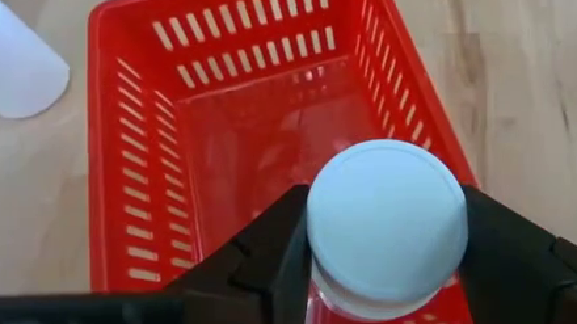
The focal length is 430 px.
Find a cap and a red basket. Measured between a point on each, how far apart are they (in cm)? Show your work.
Cap: pixel (386, 202), depth: about 9.2 cm
Red basket: pixel (255, 64), depth: about 20.2 cm
Difference in the image plane: about 7.1 cm
Depth difference = 20.2 - 9.2 = 11.0 cm
Straight-line distance = sqrt(difference in the image plane^2 + depth difference^2) = sqrt(7.1^2 + 11.0^2) = 13.1 cm
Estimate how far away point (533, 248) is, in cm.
7.1
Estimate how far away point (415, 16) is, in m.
0.23
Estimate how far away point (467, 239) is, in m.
0.09
